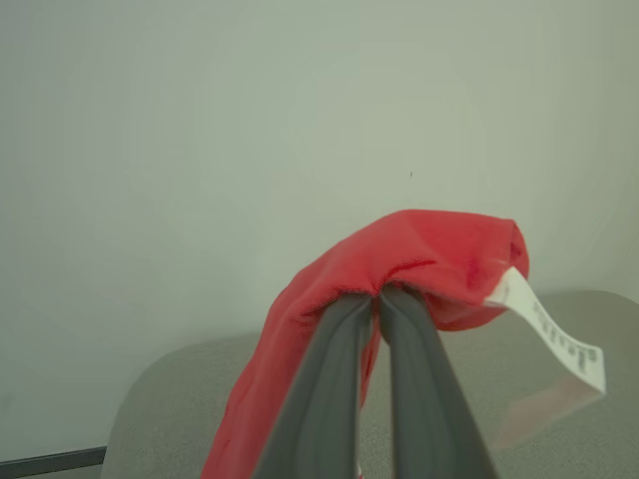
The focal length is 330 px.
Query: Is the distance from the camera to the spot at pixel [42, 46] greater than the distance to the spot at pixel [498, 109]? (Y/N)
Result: N
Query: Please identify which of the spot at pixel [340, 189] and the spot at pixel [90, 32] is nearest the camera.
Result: the spot at pixel [90, 32]
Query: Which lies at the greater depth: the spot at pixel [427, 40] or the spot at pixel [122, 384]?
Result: the spot at pixel [122, 384]
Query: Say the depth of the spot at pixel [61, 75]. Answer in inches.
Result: 13.0 inches
